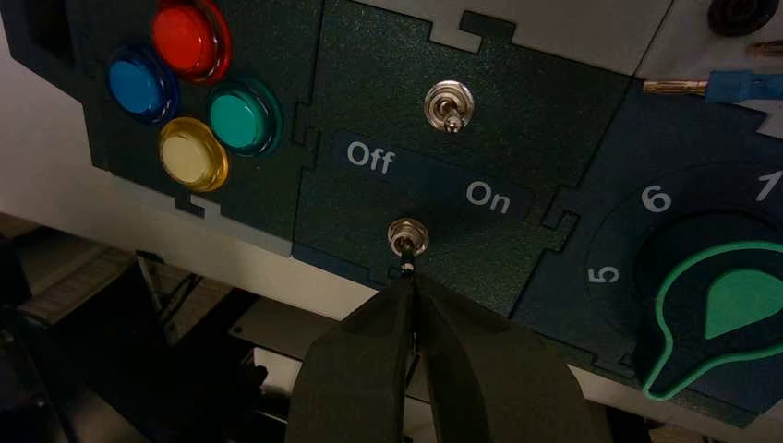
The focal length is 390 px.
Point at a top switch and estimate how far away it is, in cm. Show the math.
Pixel: (450, 105)
Endpoints: (423, 106), (474, 106)
Apparent size = 474 - 423 = 51 px
Physical size: about 1.6 cm
Distance = focal length * physical size / apparent size = 390 * 1.6 / 51 = 12.2 cm
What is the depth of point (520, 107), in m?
0.12
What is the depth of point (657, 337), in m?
0.12
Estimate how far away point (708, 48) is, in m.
0.10
